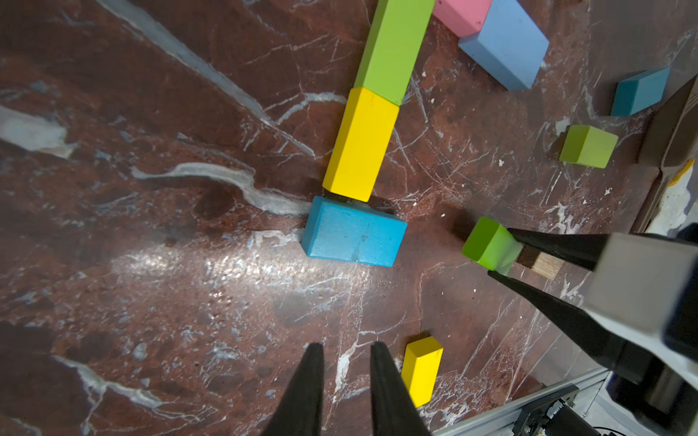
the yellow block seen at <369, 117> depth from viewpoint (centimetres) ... 12.3
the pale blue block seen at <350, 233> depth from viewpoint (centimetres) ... 13.7
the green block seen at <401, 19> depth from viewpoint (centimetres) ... 11.5
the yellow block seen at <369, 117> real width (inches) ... 1.1
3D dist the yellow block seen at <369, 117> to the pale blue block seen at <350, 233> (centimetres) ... 5.8
